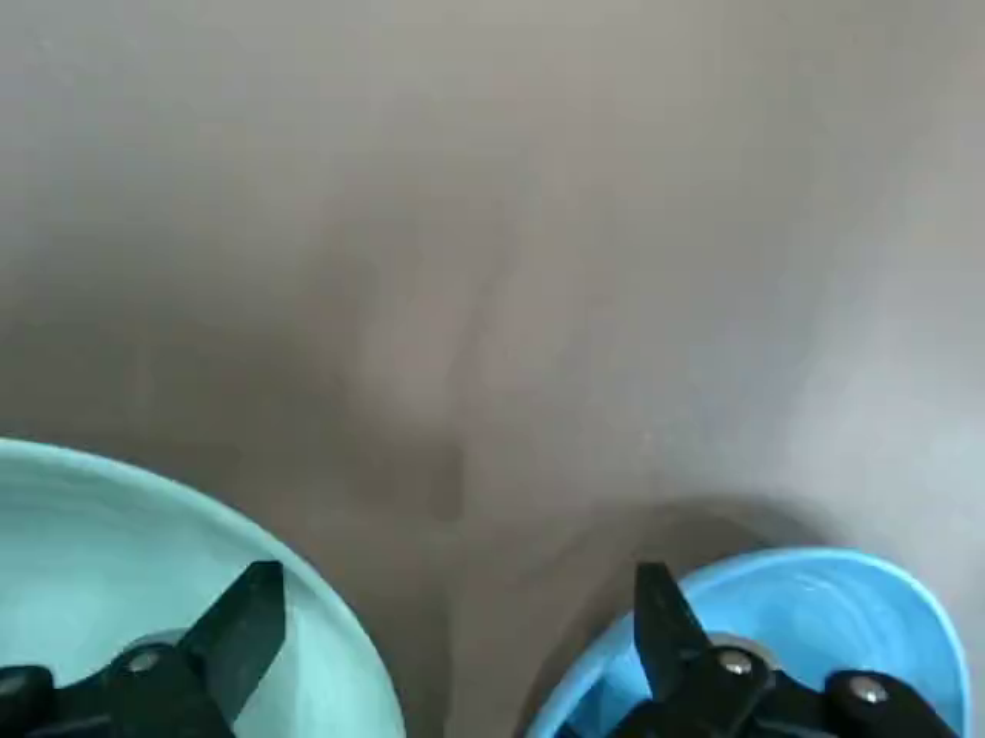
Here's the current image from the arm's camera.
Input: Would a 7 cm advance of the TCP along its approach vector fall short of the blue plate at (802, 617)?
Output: Nope
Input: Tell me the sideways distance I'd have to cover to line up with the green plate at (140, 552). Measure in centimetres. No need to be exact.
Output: 8 cm left
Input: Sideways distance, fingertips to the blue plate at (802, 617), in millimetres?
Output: 112 mm right
